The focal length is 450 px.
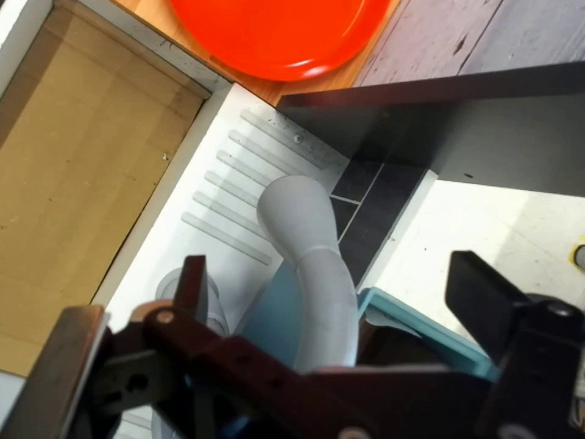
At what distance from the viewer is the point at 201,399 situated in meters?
0.094

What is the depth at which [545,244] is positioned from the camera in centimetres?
128.0

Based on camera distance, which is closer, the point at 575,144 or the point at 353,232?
the point at 575,144

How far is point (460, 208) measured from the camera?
1.163 m

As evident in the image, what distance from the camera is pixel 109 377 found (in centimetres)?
10.5

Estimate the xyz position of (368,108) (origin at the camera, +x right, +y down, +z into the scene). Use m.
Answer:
(0.040, -0.059, 0.241)

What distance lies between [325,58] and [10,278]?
0.329m

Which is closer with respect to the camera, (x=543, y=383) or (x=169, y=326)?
(x=543, y=383)

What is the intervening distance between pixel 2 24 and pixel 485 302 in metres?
0.326

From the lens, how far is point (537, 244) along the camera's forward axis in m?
1.270

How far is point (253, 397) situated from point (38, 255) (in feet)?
1.242

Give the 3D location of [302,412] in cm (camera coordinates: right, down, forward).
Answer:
(0.2, 3.2, 7.4)

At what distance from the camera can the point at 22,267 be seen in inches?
15.03

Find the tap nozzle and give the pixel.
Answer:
[315,259]

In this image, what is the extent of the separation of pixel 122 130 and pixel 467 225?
3.236 ft

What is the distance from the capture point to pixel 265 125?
1.145ft

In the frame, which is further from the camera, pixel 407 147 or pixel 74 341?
pixel 407 147

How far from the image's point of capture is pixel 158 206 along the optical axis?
0.354 metres
